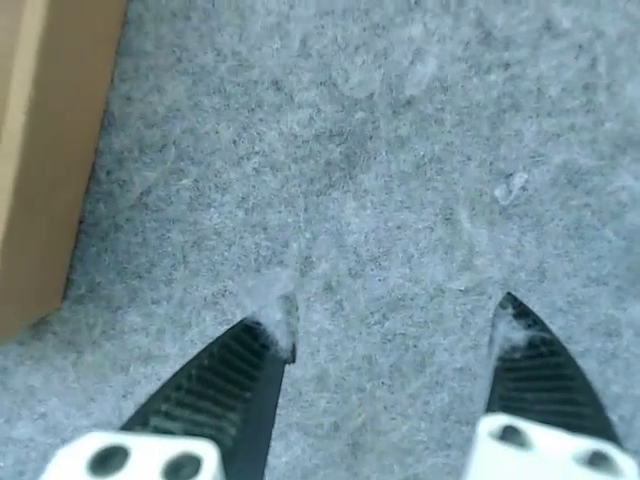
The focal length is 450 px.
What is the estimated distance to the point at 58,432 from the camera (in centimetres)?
17.7

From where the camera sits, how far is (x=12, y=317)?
0.440ft

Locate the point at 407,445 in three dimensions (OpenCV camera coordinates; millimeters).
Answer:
(33, 77, 168)

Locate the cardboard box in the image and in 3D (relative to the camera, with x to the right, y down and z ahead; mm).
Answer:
(40, 151), at (-75, -24, 121)

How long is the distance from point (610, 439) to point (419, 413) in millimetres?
99

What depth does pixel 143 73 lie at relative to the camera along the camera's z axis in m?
0.146

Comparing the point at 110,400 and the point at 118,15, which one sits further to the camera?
the point at 110,400

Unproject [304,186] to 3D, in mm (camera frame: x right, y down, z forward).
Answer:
(-5, -18, 150)

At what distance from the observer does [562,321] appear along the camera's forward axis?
6.08 inches

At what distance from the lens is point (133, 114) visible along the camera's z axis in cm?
14.9

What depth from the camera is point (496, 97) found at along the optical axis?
140mm

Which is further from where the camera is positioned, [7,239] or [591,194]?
[591,194]

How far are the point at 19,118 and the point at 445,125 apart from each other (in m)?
0.118

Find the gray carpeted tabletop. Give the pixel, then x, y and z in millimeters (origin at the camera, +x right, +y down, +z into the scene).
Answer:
(379, 151), at (19, -28, 146)

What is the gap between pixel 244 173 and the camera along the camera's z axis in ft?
0.493

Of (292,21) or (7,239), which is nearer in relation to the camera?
(7,239)

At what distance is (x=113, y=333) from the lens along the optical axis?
0.166 meters

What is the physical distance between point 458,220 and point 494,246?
15 millimetres

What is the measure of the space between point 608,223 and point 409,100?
0.249ft
